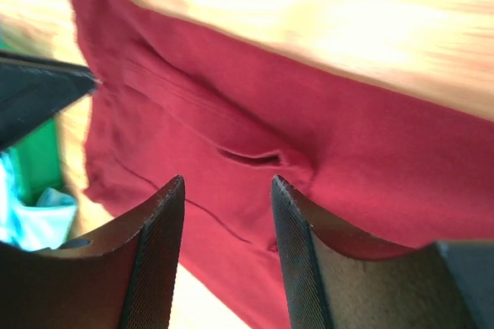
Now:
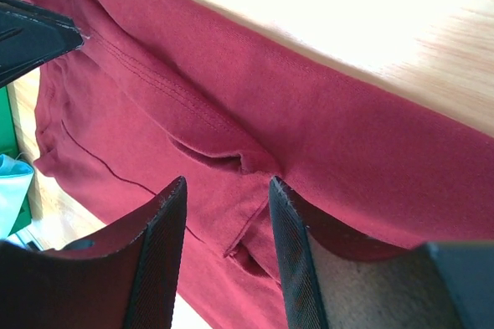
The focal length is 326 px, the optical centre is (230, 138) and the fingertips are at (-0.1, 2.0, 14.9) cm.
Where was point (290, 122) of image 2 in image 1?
[317, 126]
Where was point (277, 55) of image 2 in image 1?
[303, 72]
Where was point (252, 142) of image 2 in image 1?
[285, 144]
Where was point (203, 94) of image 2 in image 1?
[241, 109]
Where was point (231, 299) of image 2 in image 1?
[273, 298]
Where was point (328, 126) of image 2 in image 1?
[350, 125]
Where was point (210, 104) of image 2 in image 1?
[248, 117]
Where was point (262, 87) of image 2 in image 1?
[291, 99]
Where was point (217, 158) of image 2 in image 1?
[259, 158]
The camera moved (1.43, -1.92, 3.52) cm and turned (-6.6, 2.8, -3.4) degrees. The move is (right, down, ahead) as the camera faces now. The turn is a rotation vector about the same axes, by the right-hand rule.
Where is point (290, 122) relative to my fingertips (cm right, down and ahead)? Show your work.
Match in image 1: (317, 126)
Lens distortion: small
Without the rotation = (317, 126) rotated by (6.6, -2.8, 3.4) degrees = (303, 93)
Shift in y = 93 - 122 = -29 px
Pixels from centre = 93 - 138 = -45 px
Depth = (focal length * move down - pixels from centre * move ahead) / shift = (326 * (-1.92) - (-45) * 3.52) / (-29) = (-625.92 - (-158.4)) / (-29) = -467.52 / (-29) = 16.1 cm
Right of the camera = (x - centre x) * depth / focal length = (290 - 230) * 16.1 / 326 = 3.0 cm
Down from the camera = (y - centre y) * depth / focal length = (122 - 138) * 16.1 / 326 = -0.8 cm
From the fingertips = (right, down, depth) - fingertips = (3.0, -0.8, 16.1) - (-0.1, 2.0, 14.9) = (3.1, -2.8, 1.2) cm
Would closing now pinch that exact spot? no
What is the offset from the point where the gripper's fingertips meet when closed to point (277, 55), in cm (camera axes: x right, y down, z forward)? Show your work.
Match in image 1: (303, 72)
Lens distortion: small
Without the rotation = (303, 72) rotated by (6.6, -2.8, 3.4) degrees = (293, 37)
Shift in y = 37 - 55 = -18 px
Pixels from centre = 37 - 138 = -101 px
Depth = (focal length * move down - pixels from centre * move ahead) / shift = (326 * (-1.92) - (-101) * 3.52) / (-18) = (-625.92 - (-355.52)) / (-18) = -270.4 / (-18) = 15.0 cm
Right of the camera = (x - centre x) * depth / focal length = (277 - 230) * 15.0 / 326 = 2.2 cm
Down from the camera = (y - centre y) * depth / focal length = (55 - 138) * 15.0 / 326 = -3.8 cm
From the fingertips = (right, down, depth) - fingertips = (2.2, -3.8, 15.0) - (-0.1, 2.0, 14.9) = (2.3, -5.8, 0.1) cm
Would closing now pinch that exact spot? no
